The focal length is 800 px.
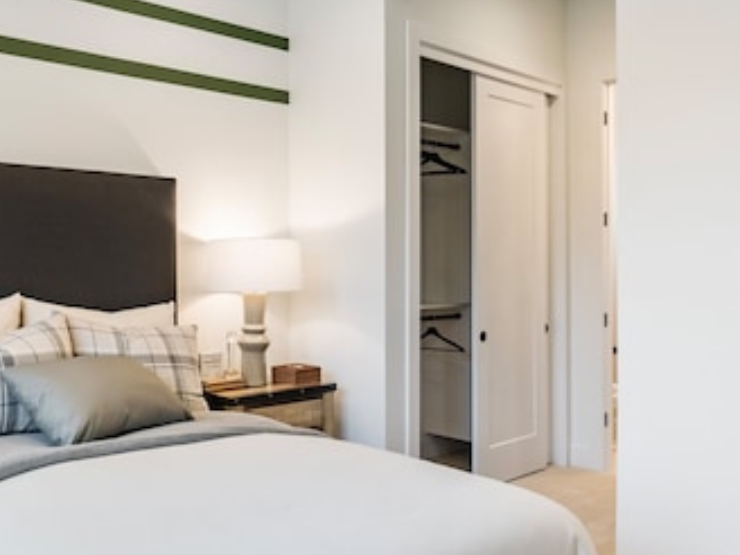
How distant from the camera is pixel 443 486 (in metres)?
2.08

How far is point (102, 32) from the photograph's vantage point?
11.4 ft

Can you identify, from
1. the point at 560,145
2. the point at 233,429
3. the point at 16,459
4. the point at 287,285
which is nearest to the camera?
the point at 16,459

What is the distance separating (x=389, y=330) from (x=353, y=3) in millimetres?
1602

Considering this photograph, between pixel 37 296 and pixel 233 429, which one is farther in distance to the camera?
pixel 37 296

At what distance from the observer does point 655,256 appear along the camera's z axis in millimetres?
2965

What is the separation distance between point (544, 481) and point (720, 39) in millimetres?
2765

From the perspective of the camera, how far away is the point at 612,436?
5.16 meters

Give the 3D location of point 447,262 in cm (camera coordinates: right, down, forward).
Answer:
(47, -9, 516)

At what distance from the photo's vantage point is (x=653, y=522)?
295 centimetres

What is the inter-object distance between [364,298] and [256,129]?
1.04m

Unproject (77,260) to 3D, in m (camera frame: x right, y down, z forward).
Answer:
(-1.22, -0.07, 3.20)

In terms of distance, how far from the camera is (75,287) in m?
3.19

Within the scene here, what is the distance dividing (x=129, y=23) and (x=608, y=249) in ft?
10.2

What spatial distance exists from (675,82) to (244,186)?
2008 millimetres

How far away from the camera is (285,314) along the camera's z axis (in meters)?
4.18

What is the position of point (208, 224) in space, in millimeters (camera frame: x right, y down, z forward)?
(-798, -258, 3855)

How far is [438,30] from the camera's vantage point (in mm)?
4145

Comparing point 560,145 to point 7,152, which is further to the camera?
point 560,145

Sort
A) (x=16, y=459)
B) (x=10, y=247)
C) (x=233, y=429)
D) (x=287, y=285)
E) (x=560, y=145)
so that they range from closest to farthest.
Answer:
(x=16, y=459), (x=233, y=429), (x=10, y=247), (x=287, y=285), (x=560, y=145)

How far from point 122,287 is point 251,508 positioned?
71.4 inches

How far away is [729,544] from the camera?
2782 millimetres

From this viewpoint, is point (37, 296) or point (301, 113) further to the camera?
point (301, 113)
